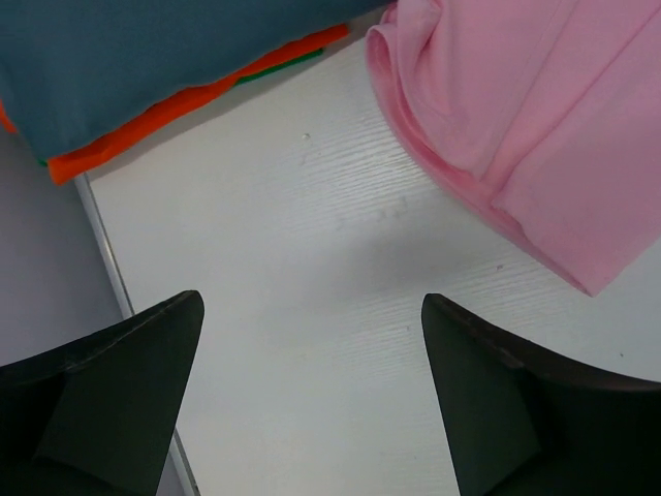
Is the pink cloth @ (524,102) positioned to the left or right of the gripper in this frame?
right
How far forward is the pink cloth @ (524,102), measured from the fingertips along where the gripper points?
roughly 5.8 in
